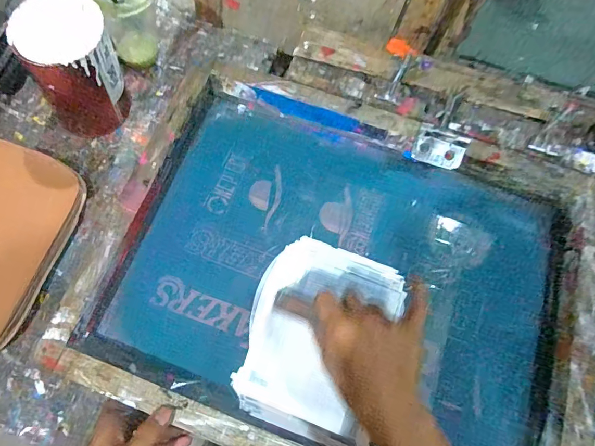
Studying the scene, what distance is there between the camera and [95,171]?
538mm

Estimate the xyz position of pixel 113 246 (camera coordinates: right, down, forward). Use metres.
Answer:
(-0.213, 0.027, 0.439)

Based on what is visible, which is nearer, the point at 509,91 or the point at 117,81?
the point at 117,81

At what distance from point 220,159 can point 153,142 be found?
0.10 meters

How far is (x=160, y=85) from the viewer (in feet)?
1.99

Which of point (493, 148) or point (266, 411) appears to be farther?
point (493, 148)

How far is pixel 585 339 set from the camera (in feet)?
1.55

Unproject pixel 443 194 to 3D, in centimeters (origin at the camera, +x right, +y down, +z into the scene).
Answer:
(18.2, -3.3, 57.4)

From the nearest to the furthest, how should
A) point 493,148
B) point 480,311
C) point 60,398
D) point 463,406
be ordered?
point 60,398, point 463,406, point 480,311, point 493,148

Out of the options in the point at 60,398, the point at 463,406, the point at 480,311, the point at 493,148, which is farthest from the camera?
the point at 493,148

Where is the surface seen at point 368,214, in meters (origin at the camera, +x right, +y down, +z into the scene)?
(0.087, -0.007, 0.556)

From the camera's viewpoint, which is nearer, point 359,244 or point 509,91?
point 359,244

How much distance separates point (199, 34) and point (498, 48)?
0.51 metres

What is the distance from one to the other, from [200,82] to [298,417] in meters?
0.44

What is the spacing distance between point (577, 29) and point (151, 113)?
0.67m

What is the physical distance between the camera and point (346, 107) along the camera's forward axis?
576mm

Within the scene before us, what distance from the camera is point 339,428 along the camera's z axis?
421mm

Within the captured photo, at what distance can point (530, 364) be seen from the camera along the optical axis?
0.49m

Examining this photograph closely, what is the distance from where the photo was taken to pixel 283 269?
1.651 feet

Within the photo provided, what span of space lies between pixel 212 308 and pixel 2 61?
0.50 meters

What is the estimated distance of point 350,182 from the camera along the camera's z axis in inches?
22.43

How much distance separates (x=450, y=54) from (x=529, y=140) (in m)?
0.28

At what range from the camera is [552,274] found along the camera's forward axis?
0.54 meters
